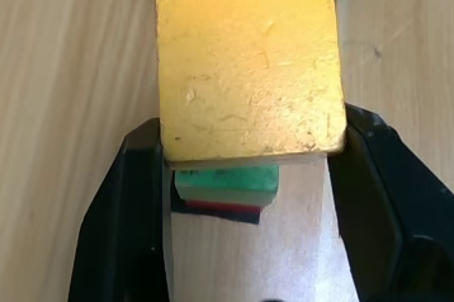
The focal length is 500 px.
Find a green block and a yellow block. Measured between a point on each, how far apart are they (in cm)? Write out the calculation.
Green block: pixel (227, 183), depth ~ 19.7 cm
Yellow block: pixel (250, 66), depth ~ 10.9 cm
Offset in the image plane ~ 3.9 cm
Depth offset = 19.7 - 10.9 = 8.8 cm
Total distance = sqrt(offset in the image plane**2 + depth offset**2) = sqrt(3.9**2 + 8.8**2) = 9.6 cm
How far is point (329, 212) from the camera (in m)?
0.27
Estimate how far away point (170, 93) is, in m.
0.11
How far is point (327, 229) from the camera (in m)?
0.26
